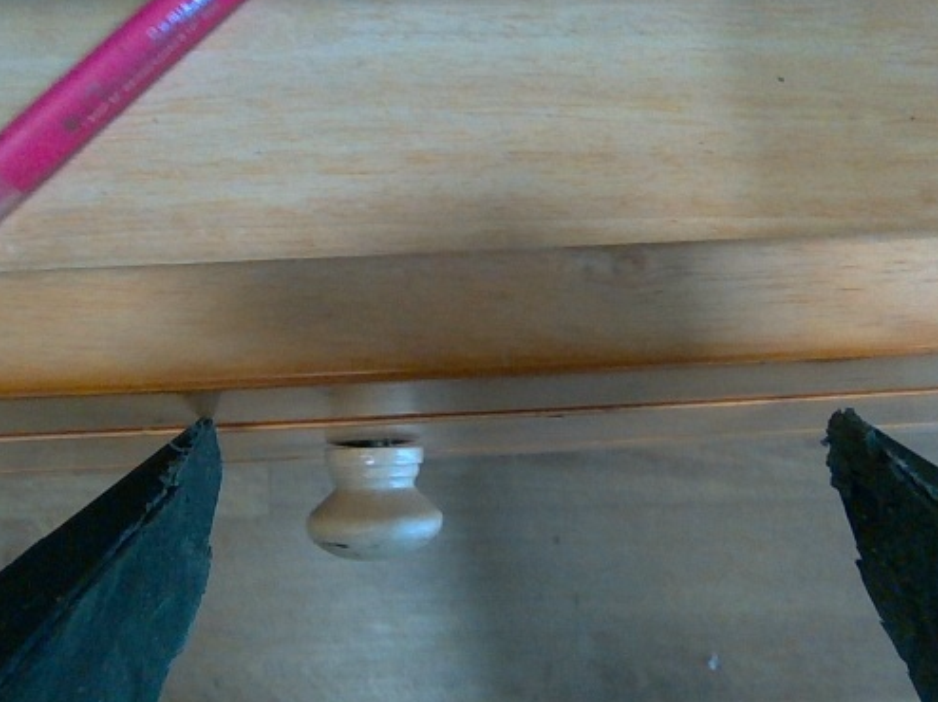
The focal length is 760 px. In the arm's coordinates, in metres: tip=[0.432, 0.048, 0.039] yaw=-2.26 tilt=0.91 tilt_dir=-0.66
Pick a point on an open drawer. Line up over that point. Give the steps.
Open drawer: pixel (469, 317)
Where the gripper would land: (510, 436)
Offset right in the picture ≈ -0.005 m
Offset up in the picture ≈ 0.011 m
Picture right, in the arm's axes = (cos(yaw), sin(yaw)) = (cos(-2.26), sin(-2.26)) = (-0.636, -0.772)
Picture up, in the arm's axes = (-sin(yaw), cos(yaw)) = (0.772, -0.636)
Move = offset right × picture right + offset up × picture up = -0.005 × (-0.636, -0.772) + 0.011 × (0.772, -0.636) = (0.012, -0.003) m
Goal = tip + move = (0.432, 0.048) + (0.012, -0.003) = (0.444, 0.045) m
Length of the move = √(0.012² + (-0.003)²) = 0.012 m
Lined up already (within 0.02 m)? 0.012 < 0.02, so yes
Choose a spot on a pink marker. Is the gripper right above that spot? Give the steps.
Pink marker: pixel (92, 88)
Where the gripper would land: (510, 436)
Offset right in the picture ≈ -0.105 m
Offset up in the picture ≈ 0.099 m
Picture right, in the arm's axes = (cos(yaw), sin(yaw)) = (cos(-2.26), sin(-2.26)) = (-0.636, -0.772)
Picture up, in the arm's axes = (-sin(yaw), cos(yaw)) = (0.772, -0.636)
Move = offset right × picture right + offset up × picture up = -0.105 × (-0.636, -0.772) + 0.099 × (0.772, -0.636) = (0.143, 0.018) m
Goal = tip + move = (0.432, 0.048) + (0.143, 0.018) = (0.575, 0.066) m
Length of the move = √(0.143² + 0.018²) = 0.144 m
Lined up (within 0.02 m)? 0.144 ≥ 0.02, so no
